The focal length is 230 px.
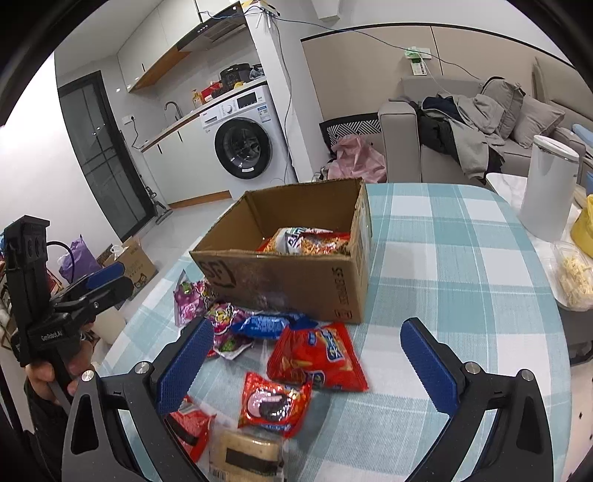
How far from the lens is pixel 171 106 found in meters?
2.154

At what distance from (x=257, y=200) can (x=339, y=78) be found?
207.6 cm

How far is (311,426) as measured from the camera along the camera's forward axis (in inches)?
7.74

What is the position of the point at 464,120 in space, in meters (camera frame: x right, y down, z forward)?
(1.028, -0.882, 1.007)

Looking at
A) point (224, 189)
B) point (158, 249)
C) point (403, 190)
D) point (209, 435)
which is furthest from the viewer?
point (224, 189)

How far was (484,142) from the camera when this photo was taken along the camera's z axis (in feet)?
3.009

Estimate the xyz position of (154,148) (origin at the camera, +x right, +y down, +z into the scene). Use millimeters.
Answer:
(-1914, -1358, 2143)

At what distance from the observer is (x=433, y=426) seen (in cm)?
15.7

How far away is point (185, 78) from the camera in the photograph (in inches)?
72.47

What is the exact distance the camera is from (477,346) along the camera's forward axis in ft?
0.670

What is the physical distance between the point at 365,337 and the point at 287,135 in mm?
1900

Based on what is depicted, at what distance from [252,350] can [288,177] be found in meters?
1.932

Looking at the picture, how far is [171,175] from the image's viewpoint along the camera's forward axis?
2.394 m

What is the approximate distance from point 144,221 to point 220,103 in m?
1.988

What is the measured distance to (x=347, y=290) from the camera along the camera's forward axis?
0.785ft

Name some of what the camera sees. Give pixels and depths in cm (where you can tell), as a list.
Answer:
- open cardboard box [297,278]: 25.1 cm
- red cookie pack [274,404]: 19.8 cm
- blue packet [265,323]: 25.8 cm
- white canister [549,185]

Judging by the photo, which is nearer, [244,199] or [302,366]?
[302,366]

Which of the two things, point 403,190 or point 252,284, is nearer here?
point 252,284
